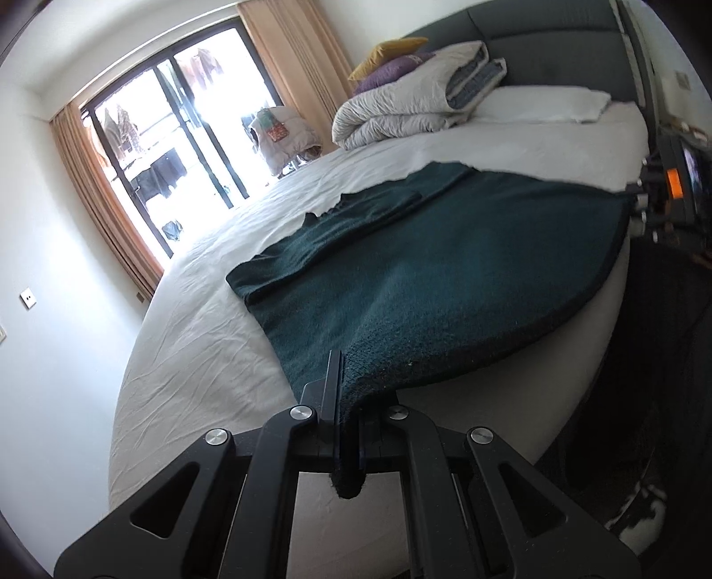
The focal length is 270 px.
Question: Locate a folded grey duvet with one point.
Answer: (413, 93)

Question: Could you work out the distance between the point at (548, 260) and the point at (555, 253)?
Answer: Around 2.0 centimetres.

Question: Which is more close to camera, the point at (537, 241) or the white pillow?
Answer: The point at (537, 241) is closest.

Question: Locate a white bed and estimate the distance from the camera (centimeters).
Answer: (195, 338), 46.6 centimetres

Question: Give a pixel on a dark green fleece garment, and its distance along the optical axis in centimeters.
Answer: (426, 276), 33.0 centimetres

